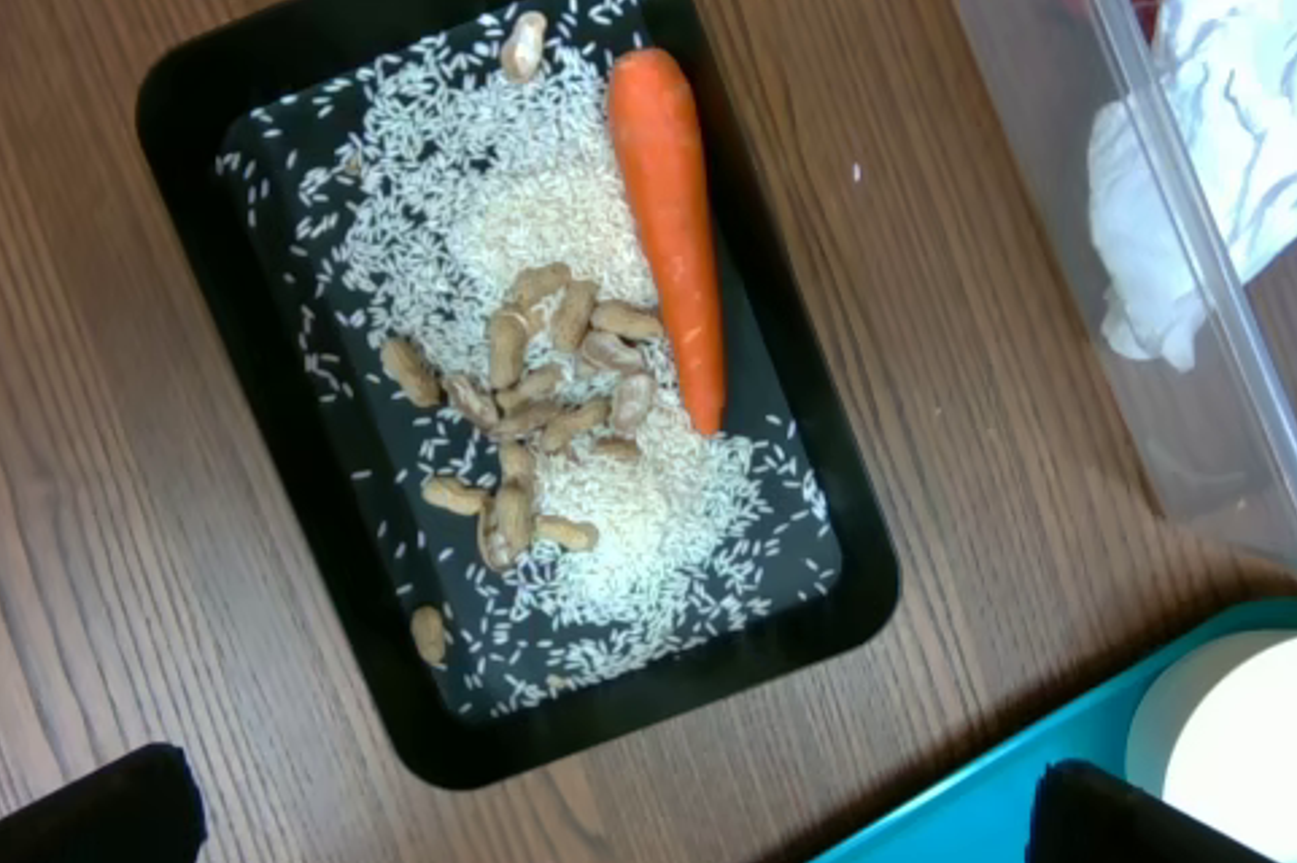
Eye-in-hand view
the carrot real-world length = 13.2cm
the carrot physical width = 2.5cm
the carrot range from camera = 29.6cm
